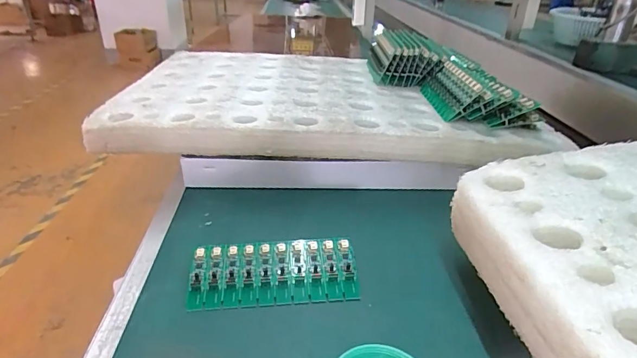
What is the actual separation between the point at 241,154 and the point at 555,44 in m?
1.209

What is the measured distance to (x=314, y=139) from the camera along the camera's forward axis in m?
0.449

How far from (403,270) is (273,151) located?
18.8 centimetres

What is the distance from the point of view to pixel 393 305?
33.6 cm

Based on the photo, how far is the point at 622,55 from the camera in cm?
95.9

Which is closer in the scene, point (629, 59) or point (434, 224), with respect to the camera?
point (434, 224)

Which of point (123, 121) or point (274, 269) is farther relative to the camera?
point (123, 121)

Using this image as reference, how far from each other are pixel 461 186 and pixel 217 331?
0.216 metres

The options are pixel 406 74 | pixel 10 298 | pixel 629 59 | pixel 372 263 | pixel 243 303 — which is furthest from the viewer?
pixel 10 298

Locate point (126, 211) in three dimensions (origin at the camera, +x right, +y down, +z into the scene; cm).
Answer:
(-83.1, 13.9, 180.7)

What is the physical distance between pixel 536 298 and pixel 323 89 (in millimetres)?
415

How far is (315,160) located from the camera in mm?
465

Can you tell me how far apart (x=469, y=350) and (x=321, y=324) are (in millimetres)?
108

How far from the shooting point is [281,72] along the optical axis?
0.646 meters

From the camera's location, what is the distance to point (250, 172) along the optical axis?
1.561 feet

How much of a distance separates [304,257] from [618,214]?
0.752 feet

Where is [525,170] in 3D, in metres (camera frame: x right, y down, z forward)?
(0.156, -0.006, 0.315)

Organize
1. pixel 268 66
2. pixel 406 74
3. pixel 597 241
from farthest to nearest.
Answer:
pixel 268 66 > pixel 406 74 > pixel 597 241

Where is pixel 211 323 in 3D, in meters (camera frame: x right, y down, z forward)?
(-0.082, 0.111, 0.321)

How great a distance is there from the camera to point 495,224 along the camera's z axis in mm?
269

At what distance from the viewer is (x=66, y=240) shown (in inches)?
65.31

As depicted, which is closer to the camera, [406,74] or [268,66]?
[406,74]

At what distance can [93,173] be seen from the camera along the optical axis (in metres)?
2.133
